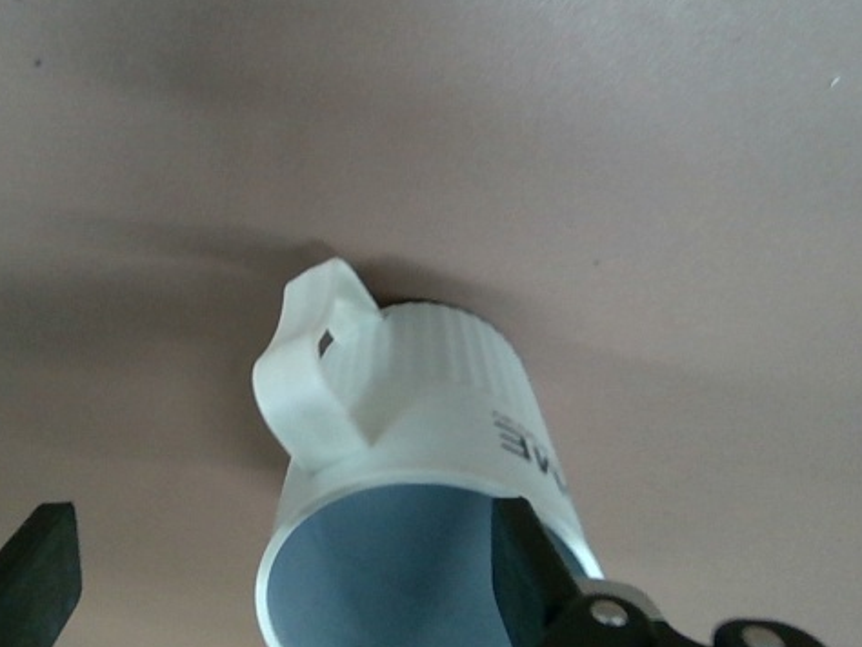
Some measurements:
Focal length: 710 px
Query: Say whether the cup @ (404, 415) is less than 25 mm from the pincer tips.
Result: no
